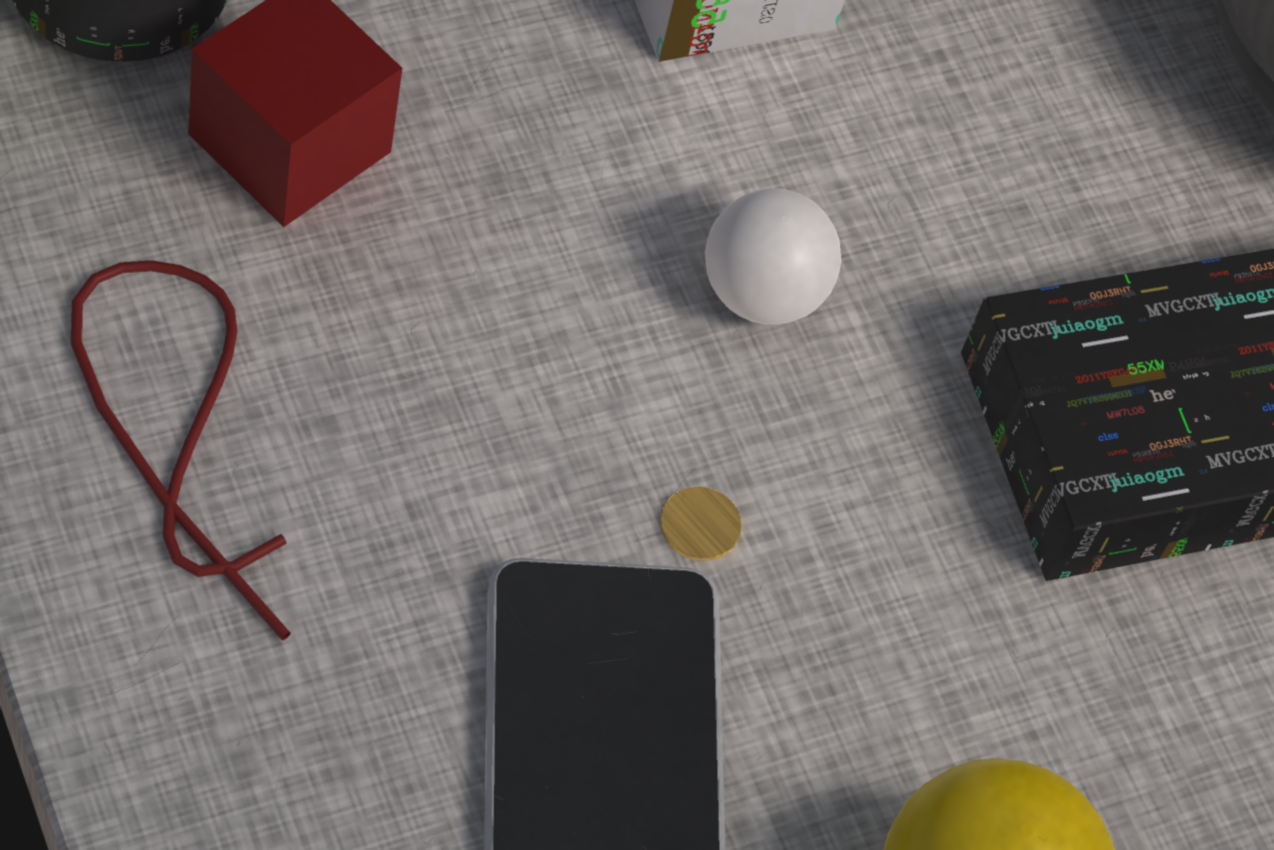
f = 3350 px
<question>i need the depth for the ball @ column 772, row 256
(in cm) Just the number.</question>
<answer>103.1</answer>
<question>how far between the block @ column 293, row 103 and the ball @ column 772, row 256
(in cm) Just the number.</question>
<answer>15.5</answer>
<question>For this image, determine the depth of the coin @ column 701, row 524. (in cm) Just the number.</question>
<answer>102.3</answer>
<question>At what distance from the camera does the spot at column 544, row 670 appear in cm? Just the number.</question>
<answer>98.4</answer>
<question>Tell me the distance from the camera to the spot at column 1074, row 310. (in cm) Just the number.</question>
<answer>104.3</answer>
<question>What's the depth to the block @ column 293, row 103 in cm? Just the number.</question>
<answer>102.6</answer>
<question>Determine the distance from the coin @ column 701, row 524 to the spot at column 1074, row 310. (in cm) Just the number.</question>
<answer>13.6</answer>
